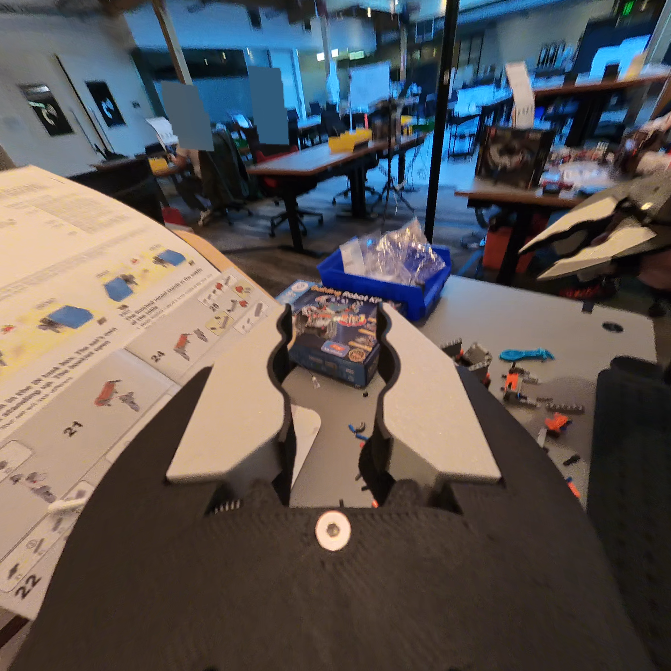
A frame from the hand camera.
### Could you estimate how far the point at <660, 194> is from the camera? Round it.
0.3 m.

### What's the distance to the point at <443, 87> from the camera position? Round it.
1.3 m.

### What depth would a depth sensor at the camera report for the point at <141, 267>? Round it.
0.3 m.

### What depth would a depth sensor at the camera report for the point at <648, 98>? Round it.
3.2 m.

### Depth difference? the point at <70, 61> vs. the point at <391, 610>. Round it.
4.9 m.

